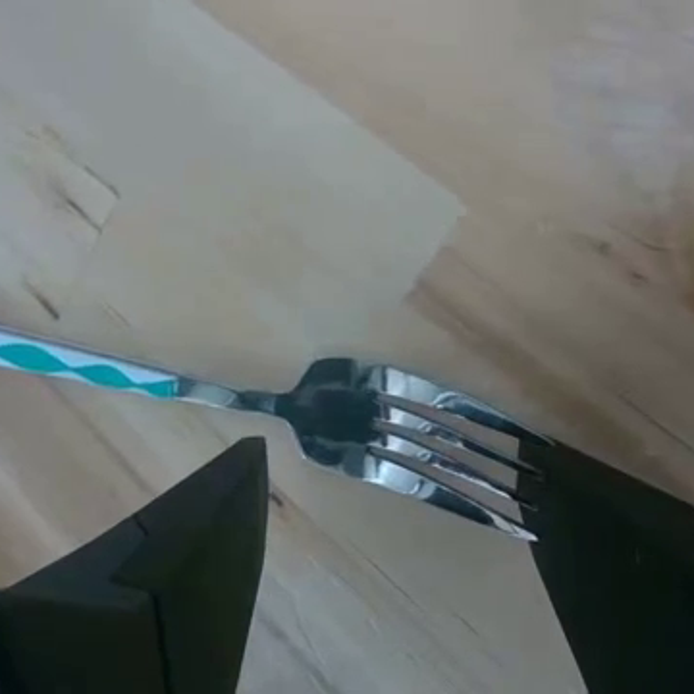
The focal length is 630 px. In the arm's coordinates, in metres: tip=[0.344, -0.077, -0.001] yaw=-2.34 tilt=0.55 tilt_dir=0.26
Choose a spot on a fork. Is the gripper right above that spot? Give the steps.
Fork: pixel (392, 430)
Where the gripper would land: (413, 446)
Offset right in the picture ≈ -0.004 m
Offset up in the picture ≈ 0.003 m
Picture right, in the arm's axes = (cos(yaw), sin(yaw)) = (cos(-2.34), sin(-2.34)) = (-0.696, -0.718)
Picture up, in the arm's axes = (-sin(yaw), cos(yaw)) = (0.718, -0.696)
Move = offset right * picture right + offset up * picture up = -0.004 * (-0.696, -0.718) + 0.003 * (0.718, -0.696) = (0.005, 0.001) m
Target = tip + move = (0.344, -0.077) + (0.005, 0.001) = (0.349, -0.076) m
Distance to move = sqrt(0.005^2 + 0.001^2) = 0.005 m
Lined up (within 0.02 m)? 0.005 < 0.02, so yes
